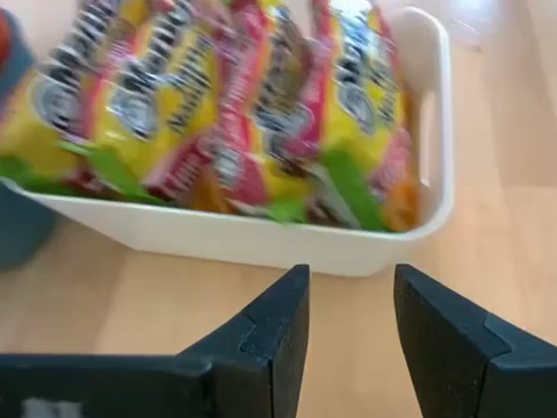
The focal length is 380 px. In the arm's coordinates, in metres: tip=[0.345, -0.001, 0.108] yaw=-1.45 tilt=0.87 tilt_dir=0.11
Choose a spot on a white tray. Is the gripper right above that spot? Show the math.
White tray: pixel (428, 174)
Going straight down, the gripper lands at: (332, 350)
Error right in the image: about 0.046 m
Error up in the image: about 0.070 m
Image right, in the arm's axes = (cos(yaw), sin(yaw)) = (cos(-1.45), sin(-1.45)) = (0.121, -0.993)
Image up, in the arm's axes = (-sin(yaw), cos(yaw)) = (0.993, 0.121)
Move = error right * image right + error up * image up = 0.046 * (0.121, -0.993) + 0.070 * (0.993, 0.121) = (0.075, -0.037) m
Goal = tip + move = (0.345, -0.001) + (0.075, -0.037) = (0.420, -0.038) m
Distance to move = sqrt(0.075^2 + (-0.037)^2) = 0.084 m
Lined up (within 0.02 m)? 0.084 >= 0.02, so no
